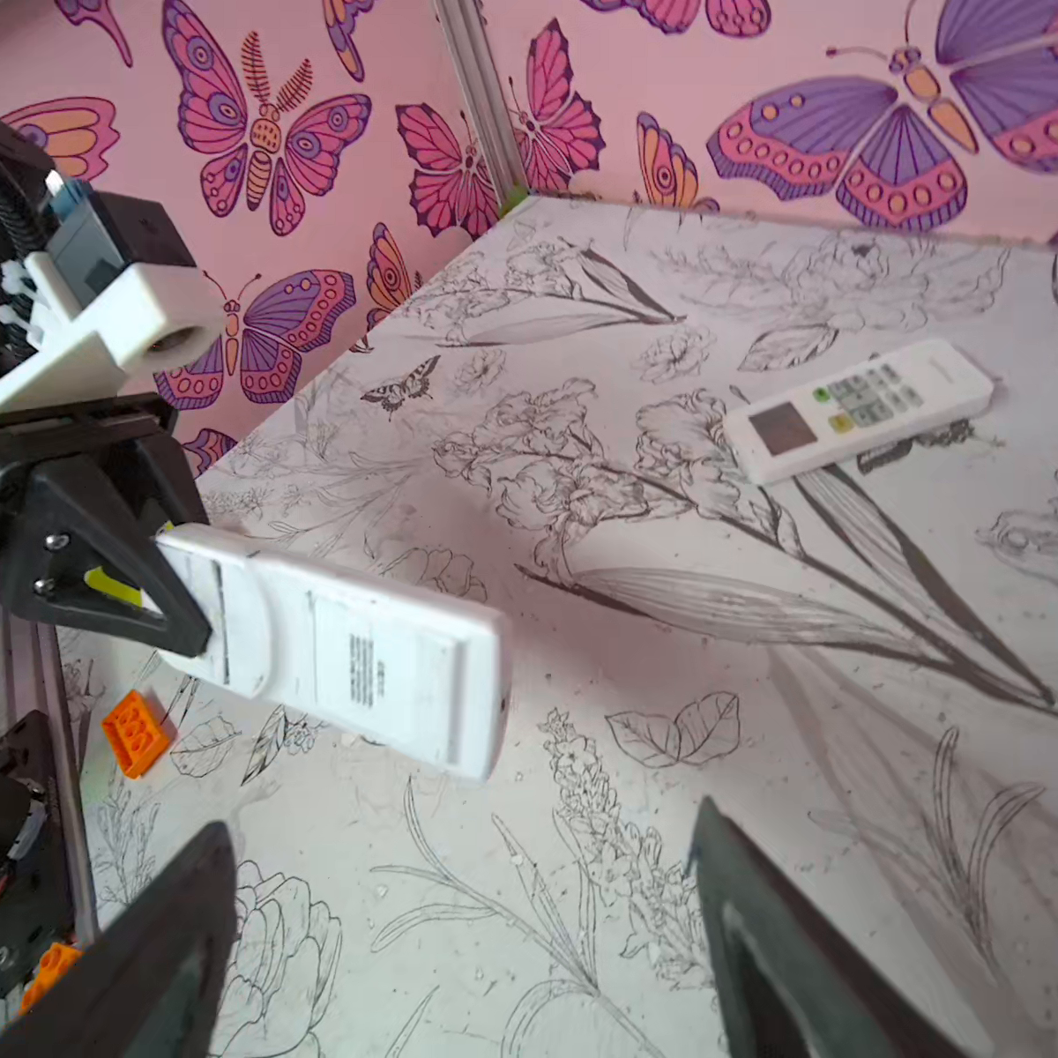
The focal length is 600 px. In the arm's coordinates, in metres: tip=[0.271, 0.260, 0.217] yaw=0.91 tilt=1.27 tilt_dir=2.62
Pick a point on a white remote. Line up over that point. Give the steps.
White remote: at (920, 387)
Going straight down, the gripper lands at: (677, 1021)
Offset right in the picture ≈ 0.206 m
Offset up in the picture ≈ 0.256 m
Picture right, in the arm's axes = (cos(yaw), sin(yaw)) = (cos(0.91), sin(0.91)) = (0.614, 0.790)
Picture up, in the arm's axes = (-sin(yaw), cos(yaw)) = (-0.790, 0.614)
Move = offset right * picture right + offset up * picture up = 0.206 * (0.614, 0.790) + 0.256 * (-0.790, 0.614) = (-0.076, 0.320) m
Target = tip + move = (0.271, 0.260) + (-0.076, 0.320) = (0.195, 0.580) m
Length of the move = sqrt((-0.076)^2 + 0.320^2) = 0.329 m
Already lined up (within 0.02 m)? 0.329 >= 0.02, so no
